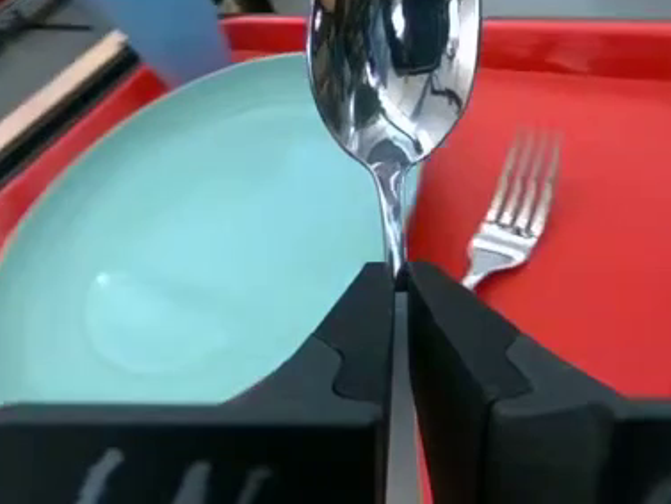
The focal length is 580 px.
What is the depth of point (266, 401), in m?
0.057
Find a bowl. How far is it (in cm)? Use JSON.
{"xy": [180, 246], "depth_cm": 31.7}
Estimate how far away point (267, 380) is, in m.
0.064
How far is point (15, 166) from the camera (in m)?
0.461
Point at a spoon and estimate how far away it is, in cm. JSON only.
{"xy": [396, 15], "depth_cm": 11.3}
